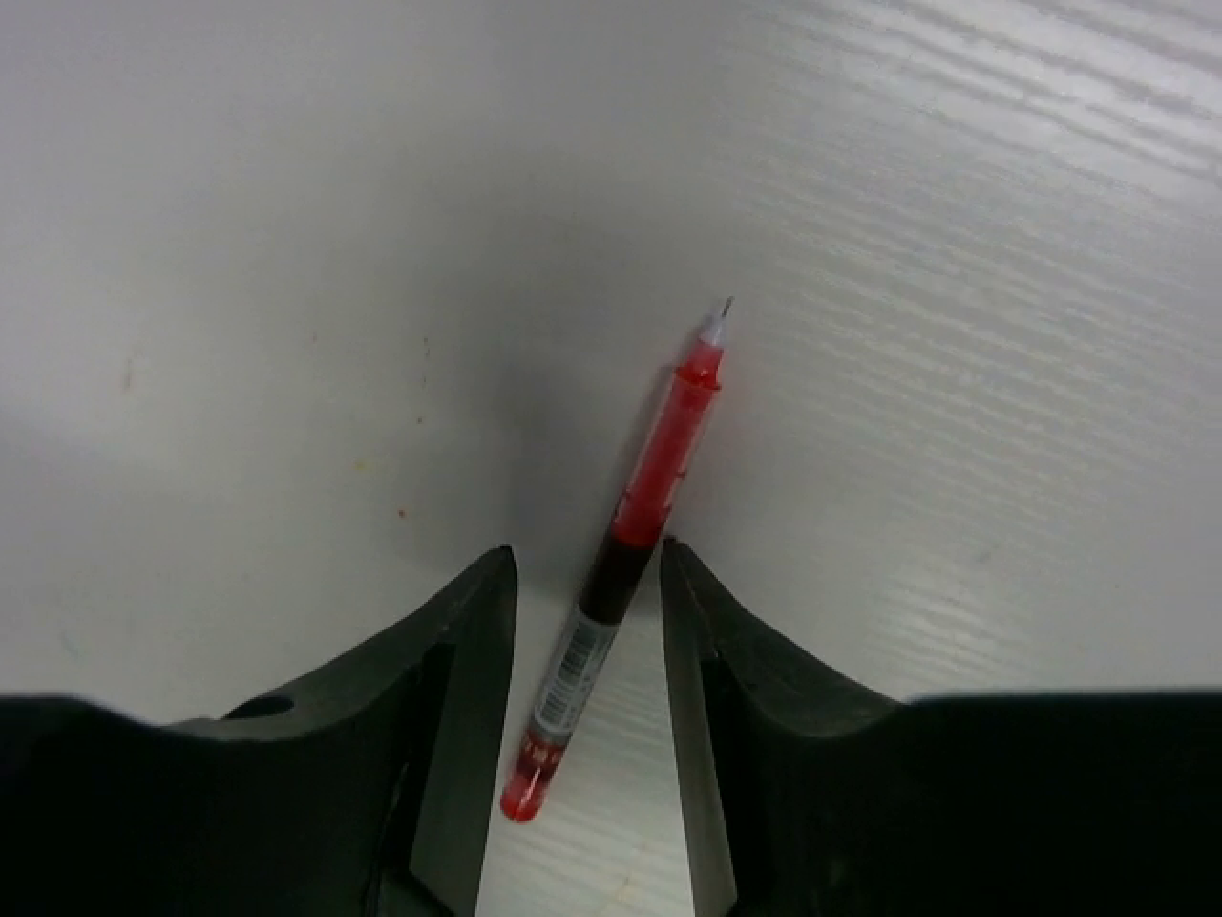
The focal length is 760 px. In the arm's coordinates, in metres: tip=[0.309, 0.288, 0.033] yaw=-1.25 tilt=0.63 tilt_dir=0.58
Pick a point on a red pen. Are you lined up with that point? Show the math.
Red pen: at (642, 514)
Spot straight below the gripper: (591, 555)
Error right in the image: about 0.011 m
Error up in the image: about 0.010 m
Image right, in the arm's axes = (cos(yaw), sin(yaw)) = (cos(-1.25), sin(-1.25)) = (0.315, -0.949)
Image up, in the arm's axes = (-sin(yaw), cos(yaw)) = (0.949, 0.315)
Move = error right * image right + error up * image up = 0.011 * (0.315, -0.949) + 0.010 * (0.949, 0.315) = (0.013, -0.007) m
Goal = tip + move = (0.309, 0.288) + (0.013, -0.007) = (0.322, 0.281) m
Distance to move = sqrt(0.013^2 + (-0.007)^2) = 0.015 m
Lined up (within 0.02 m)? 0.015 < 0.02, so yes
